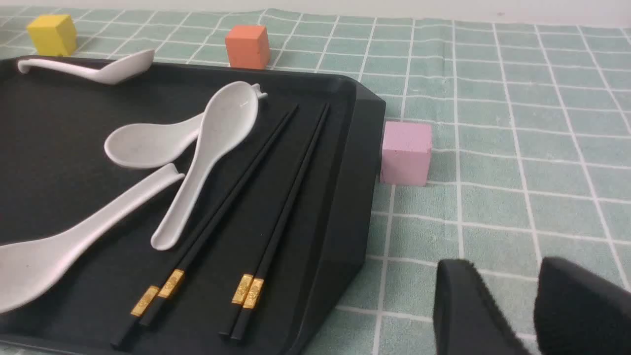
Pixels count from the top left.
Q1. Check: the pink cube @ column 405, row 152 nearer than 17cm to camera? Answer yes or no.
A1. No

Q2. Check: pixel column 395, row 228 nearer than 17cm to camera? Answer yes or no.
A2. No

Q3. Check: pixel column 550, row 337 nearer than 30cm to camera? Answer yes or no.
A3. Yes

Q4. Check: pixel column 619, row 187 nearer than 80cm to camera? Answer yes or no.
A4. Yes

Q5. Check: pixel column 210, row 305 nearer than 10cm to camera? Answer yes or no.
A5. No

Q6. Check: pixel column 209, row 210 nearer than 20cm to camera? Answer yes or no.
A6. No

